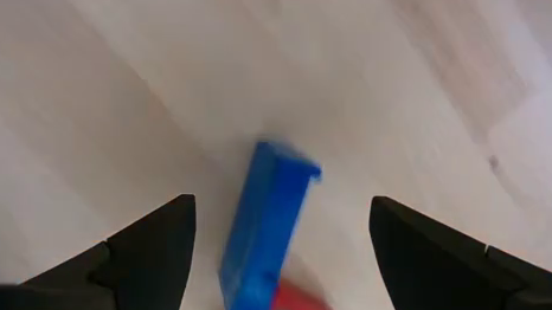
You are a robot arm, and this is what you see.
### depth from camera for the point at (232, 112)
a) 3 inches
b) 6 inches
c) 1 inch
b

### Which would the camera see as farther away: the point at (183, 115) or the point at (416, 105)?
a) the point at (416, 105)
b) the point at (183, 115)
a

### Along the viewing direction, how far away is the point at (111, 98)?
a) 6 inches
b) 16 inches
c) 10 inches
a

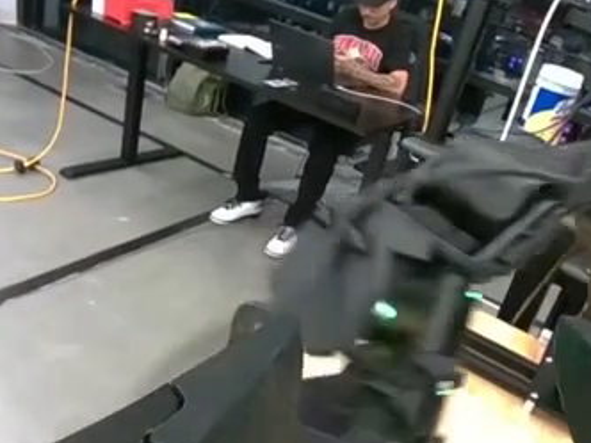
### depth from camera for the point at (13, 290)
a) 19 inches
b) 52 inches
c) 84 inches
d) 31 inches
c

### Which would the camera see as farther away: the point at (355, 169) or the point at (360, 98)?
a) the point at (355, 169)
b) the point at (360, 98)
a

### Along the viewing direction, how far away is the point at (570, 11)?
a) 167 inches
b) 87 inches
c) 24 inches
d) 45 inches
d

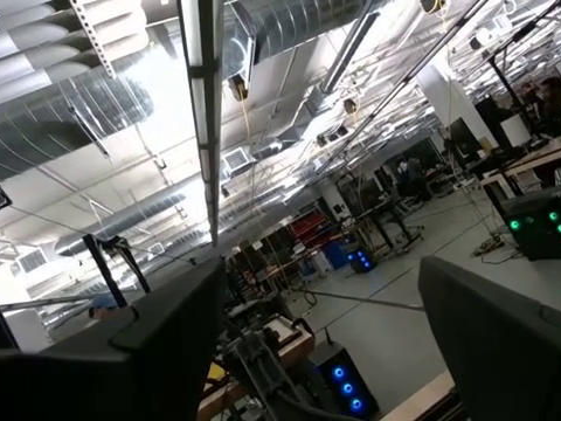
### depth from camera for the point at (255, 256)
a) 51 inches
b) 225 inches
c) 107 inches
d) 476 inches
b

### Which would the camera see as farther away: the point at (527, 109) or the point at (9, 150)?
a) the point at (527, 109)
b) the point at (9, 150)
a

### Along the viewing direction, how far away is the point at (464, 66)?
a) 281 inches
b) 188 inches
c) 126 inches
b

